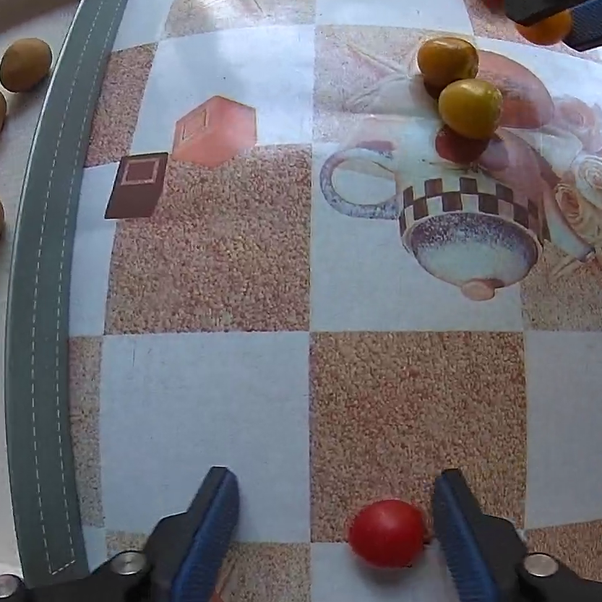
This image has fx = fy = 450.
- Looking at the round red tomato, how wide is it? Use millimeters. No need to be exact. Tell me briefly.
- 22 millimetres
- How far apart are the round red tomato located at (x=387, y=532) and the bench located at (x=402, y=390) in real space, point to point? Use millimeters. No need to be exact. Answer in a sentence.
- My estimate is 41 millimetres.
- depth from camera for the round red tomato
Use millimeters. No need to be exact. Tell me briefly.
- 110 millimetres, roughly.
